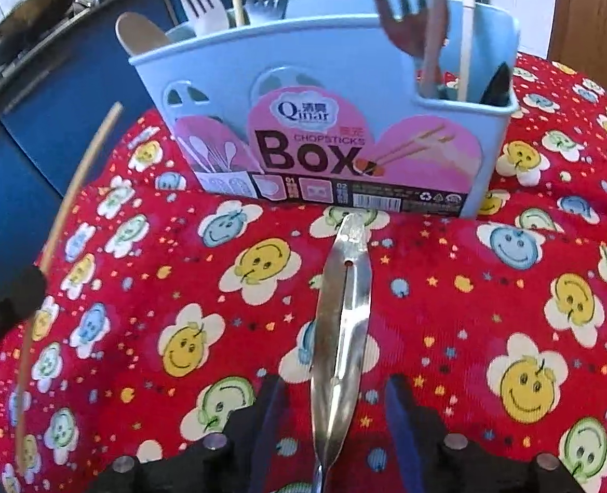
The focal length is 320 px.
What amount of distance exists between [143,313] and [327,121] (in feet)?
0.467

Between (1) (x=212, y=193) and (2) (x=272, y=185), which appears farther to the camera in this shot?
(1) (x=212, y=193)

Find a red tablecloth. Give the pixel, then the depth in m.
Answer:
(434, 304), 0.127 m

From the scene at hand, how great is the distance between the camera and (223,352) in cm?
13.9

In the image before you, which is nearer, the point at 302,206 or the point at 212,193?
the point at 302,206

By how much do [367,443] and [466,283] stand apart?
8.3 centimetres

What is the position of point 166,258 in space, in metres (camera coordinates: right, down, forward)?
(-0.085, 0.005, 0.185)

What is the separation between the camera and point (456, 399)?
10.2 centimetres

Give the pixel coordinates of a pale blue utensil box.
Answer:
(331, 55)

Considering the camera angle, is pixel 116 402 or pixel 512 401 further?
pixel 116 402

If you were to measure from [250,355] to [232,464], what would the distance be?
7.1 cm

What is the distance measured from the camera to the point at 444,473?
0.057m

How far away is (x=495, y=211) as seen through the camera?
0.178 meters

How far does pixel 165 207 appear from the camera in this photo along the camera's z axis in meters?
0.218

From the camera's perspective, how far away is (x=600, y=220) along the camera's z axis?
0.145 m

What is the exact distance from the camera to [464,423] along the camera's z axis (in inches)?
3.78

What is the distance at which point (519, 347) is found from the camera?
107mm

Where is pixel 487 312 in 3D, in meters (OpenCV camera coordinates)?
(0.080, 0.027, 0.120)

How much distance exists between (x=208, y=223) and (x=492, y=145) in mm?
162
